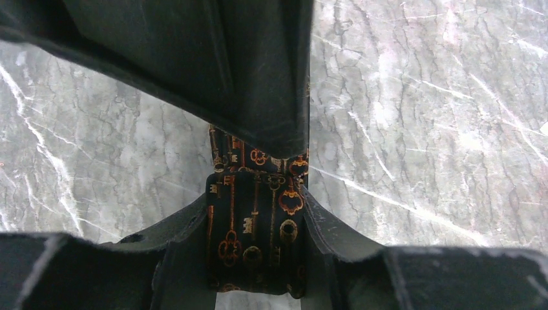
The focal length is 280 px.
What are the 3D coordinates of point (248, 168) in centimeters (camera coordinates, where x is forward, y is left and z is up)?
(14.6, 1.3, -0.6)

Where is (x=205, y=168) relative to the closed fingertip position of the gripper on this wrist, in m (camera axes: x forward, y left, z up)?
(0.007, 0.032, 0.011)

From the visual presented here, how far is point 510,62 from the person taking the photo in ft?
0.564

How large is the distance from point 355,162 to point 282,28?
0.105m

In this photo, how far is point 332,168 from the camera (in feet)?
0.520

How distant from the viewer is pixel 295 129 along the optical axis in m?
0.094

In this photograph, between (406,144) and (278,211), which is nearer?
(278,211)

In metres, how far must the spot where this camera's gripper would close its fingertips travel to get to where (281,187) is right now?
0.041

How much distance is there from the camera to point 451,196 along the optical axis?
0.159 m

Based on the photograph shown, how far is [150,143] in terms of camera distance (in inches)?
6.18

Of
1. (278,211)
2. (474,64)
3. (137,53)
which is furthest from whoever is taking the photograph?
(474,64)

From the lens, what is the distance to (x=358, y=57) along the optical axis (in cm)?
16.9

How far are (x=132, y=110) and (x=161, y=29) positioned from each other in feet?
0.353

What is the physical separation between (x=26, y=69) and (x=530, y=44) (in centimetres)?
30.7

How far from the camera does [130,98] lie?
160mm

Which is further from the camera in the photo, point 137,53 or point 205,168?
point 205,168

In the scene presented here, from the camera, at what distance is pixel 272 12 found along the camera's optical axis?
0.069 metres

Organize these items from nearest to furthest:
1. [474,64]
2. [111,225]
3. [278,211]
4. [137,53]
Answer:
1. [137,53]
2. [278,211]
3. [111,225]
4. [474,64]

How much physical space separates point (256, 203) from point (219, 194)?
0.050ft

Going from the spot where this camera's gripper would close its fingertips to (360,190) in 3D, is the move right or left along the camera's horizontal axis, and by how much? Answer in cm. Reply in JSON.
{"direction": "right", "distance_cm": 5.5}

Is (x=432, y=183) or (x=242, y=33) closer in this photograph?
(x=242, y=33)

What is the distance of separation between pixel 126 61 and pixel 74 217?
12.2cm

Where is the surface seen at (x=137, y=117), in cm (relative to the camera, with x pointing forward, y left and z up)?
(15.9, 7.8, 2.2)

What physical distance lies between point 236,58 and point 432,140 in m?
0.137

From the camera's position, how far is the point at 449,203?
0.518 feet

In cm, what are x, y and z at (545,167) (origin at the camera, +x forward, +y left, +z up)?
(16.3, -16.1, -0.6)

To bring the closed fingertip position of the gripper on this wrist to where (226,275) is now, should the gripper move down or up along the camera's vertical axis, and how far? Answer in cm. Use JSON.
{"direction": "down", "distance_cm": 2.6}
